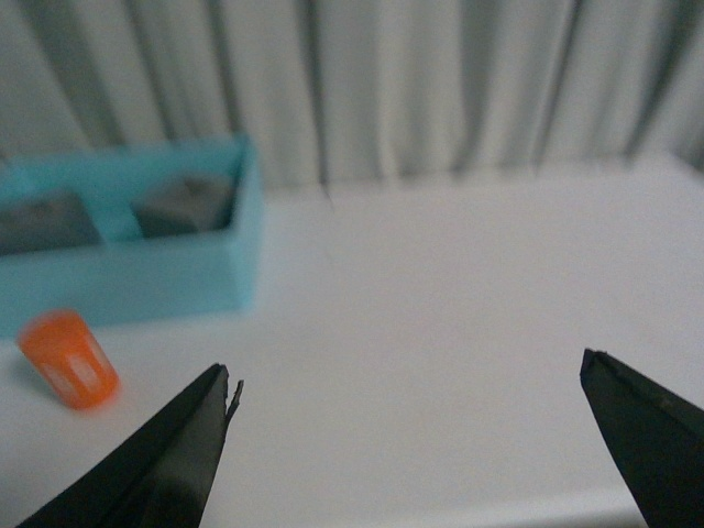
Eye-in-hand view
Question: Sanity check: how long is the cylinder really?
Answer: 9.1 cm

